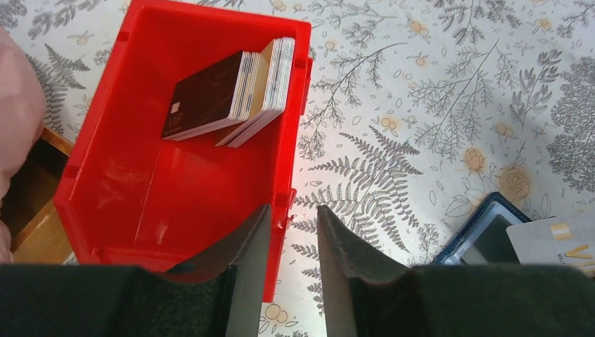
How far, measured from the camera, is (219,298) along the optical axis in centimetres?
5.1

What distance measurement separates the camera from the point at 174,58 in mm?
229

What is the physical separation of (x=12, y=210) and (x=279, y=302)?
206 millimetres

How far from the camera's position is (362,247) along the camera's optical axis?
0.091 meters

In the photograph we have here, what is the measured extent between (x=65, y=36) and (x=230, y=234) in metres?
0.292

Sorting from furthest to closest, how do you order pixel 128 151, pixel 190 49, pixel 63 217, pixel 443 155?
1. pixel 443 155
2. pixel 190 49
3. pixel 128 151
4. pixel 63 217

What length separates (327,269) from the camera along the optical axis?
0.094 meters

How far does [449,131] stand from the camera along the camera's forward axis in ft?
0.889

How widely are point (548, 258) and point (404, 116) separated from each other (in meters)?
0.148

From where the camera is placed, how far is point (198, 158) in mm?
243

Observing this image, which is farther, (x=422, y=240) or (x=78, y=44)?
(x=78, y=44)

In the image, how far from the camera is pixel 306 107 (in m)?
0.268

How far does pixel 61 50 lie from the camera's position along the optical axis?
26.7 centimetres

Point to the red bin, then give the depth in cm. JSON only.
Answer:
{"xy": [105, 161], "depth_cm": 17.7}

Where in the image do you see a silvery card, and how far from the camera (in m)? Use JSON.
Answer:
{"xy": [555, 235], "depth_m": 0.184}

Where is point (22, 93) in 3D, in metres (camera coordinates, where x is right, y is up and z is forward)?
(-0.163, 0.046, 0.176)

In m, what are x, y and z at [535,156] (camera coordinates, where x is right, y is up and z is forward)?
(0.213, 0.014, 0.270)

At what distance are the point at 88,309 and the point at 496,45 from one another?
0.381m

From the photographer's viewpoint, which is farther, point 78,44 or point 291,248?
point 78,44
